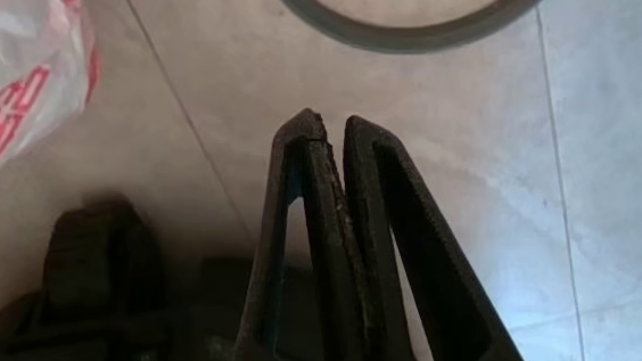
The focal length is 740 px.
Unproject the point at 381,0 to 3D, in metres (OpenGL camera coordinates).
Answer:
(0.047, 0.142, -0.578)

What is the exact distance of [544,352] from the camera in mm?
874

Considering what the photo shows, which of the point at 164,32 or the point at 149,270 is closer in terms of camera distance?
the point at 164,32

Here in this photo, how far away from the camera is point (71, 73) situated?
16.24 inches

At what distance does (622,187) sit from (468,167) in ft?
0.506

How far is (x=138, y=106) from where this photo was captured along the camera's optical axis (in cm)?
63.0

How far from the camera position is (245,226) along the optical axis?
0.725m

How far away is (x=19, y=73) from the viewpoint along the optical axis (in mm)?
376

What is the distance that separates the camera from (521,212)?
2.403ft

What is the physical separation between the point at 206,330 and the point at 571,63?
372 millimetres

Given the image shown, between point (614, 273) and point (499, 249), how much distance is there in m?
0.135

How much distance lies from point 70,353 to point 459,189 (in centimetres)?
38.3

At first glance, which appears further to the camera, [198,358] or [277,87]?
[277,87]

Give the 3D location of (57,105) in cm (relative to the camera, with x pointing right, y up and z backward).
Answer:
(-15.3, 4.4, -41.7)

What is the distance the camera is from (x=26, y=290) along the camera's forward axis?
763mm

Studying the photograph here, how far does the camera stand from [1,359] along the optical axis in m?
0.520

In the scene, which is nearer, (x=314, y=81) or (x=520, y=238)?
(x=314, y=81)

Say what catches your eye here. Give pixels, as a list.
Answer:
- hoop [428,31]
